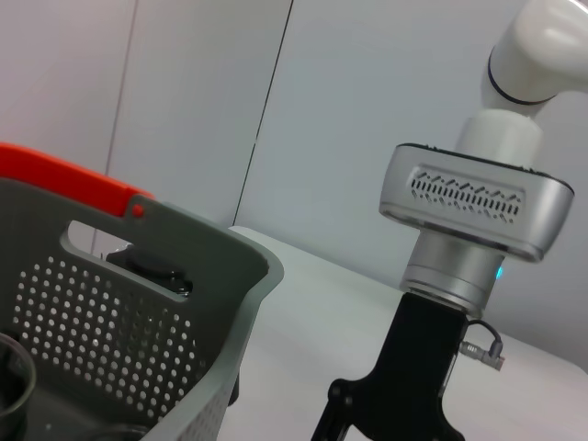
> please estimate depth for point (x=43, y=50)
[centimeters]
Its depth is about 45.8 centimeters.
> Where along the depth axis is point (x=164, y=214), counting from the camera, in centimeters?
39.2 centimeters or so.
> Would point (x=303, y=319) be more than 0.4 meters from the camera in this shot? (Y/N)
Y.
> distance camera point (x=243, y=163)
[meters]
Point (x=243, y=163) sits about 0.916 meters away.
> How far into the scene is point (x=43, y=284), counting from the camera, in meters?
0.431 meters from the camera.
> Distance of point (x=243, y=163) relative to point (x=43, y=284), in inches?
Close to 20.4 inches.
